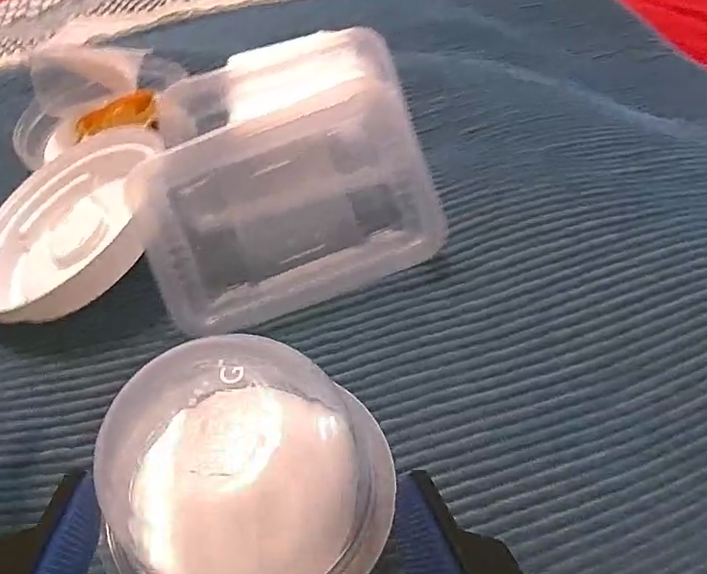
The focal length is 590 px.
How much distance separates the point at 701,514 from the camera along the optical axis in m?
0.129

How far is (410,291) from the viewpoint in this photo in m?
0.184

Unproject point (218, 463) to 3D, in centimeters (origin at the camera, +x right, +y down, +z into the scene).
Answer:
(-2.7, 3.7, 11.7)

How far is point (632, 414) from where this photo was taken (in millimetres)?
150

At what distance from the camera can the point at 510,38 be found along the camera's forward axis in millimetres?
333

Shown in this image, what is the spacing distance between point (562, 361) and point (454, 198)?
76mm

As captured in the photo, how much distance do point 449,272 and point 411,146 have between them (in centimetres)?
4.1

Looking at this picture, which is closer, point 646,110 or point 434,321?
point 434,321

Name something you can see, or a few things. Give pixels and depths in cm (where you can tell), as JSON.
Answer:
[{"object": "round clear plastic cup", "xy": [239, 498]}, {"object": "lid", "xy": [56, 253], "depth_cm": 19.9}]

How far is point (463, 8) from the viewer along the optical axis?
1.194 feet

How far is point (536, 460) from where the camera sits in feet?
0.472

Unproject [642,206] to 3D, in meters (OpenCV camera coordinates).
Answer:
(0.110, -0.031, 0.205)

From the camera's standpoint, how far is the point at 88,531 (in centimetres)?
9.6

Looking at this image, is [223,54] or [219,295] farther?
[223,54]

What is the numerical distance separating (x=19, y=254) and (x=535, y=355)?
191 mm

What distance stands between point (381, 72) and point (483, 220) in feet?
0.208

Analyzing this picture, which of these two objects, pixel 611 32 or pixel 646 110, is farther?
pixel 611 32

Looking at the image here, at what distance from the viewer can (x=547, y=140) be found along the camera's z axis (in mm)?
238
